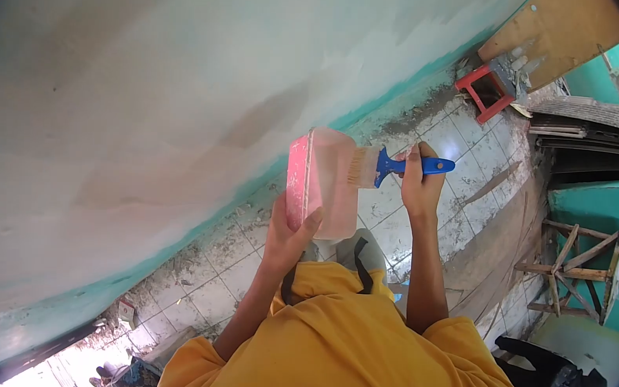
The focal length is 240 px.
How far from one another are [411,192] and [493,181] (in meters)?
1.54

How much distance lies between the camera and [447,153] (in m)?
1.35

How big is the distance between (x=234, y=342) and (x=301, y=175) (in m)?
0.30

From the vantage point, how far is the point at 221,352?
1.028 ft

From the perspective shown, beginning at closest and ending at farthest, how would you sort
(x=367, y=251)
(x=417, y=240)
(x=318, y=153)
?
(x=417, y=240), (x=318, y=153), (x=367, y=251)

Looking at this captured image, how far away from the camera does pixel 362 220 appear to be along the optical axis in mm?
1355

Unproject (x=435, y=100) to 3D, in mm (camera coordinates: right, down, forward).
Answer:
(834, -616, 1357)

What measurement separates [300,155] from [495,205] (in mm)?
1617

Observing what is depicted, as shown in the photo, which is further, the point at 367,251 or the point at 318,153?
the point at 367,251

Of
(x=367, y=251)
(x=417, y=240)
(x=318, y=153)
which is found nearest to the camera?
(x=417, y=240)

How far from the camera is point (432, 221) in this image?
0.34 meters

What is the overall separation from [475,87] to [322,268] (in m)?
1.77

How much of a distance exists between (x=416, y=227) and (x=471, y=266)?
140.4 cm

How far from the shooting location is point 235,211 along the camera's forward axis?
1360 mm

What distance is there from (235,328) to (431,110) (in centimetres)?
157.0

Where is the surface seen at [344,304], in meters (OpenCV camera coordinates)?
(0.053, 0.167, 0.334)

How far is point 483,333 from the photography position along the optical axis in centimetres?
131.1

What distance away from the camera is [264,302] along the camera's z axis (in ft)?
1.11

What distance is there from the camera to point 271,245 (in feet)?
1.18

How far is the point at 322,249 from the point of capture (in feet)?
4.34

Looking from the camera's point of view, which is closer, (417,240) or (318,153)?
(417,240)

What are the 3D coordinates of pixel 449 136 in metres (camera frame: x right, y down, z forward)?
(0.907, -0.369, 1.347)
